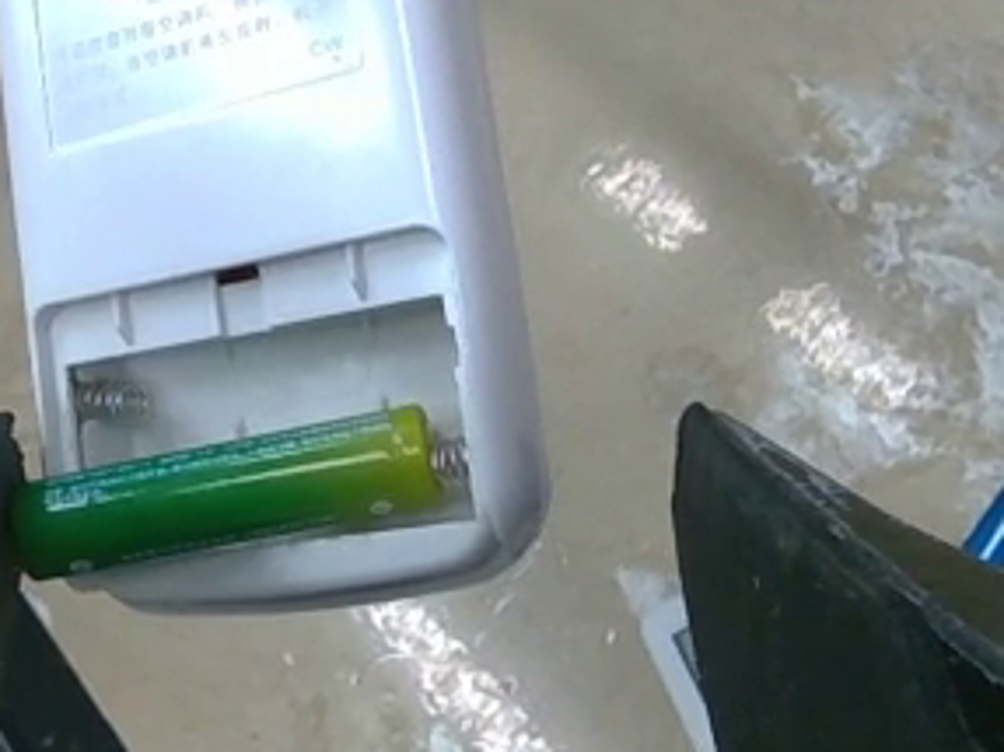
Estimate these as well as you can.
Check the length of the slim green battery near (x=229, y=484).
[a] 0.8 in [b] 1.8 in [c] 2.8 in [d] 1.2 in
b

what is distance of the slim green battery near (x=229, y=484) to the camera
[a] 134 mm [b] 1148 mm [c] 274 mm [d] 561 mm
a

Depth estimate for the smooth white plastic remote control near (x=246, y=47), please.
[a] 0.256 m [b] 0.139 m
b

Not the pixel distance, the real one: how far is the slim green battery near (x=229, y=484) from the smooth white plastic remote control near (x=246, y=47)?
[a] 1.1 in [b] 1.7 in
b

